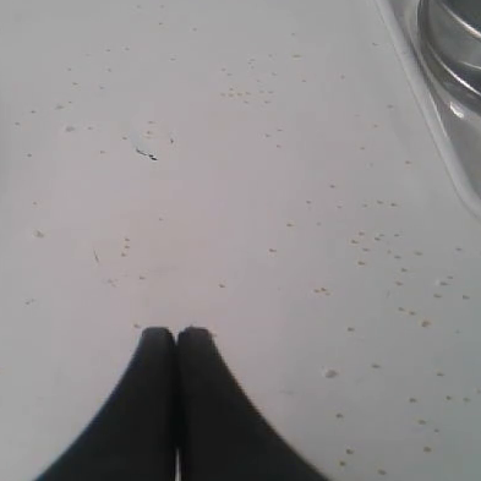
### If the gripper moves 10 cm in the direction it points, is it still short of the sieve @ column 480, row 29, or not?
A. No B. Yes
B

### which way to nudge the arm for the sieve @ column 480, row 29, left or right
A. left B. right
B

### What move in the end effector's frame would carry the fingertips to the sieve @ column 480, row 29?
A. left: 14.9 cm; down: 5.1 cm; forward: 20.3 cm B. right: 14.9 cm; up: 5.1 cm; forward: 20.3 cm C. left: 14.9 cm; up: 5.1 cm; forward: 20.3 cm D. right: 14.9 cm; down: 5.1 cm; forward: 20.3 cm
B

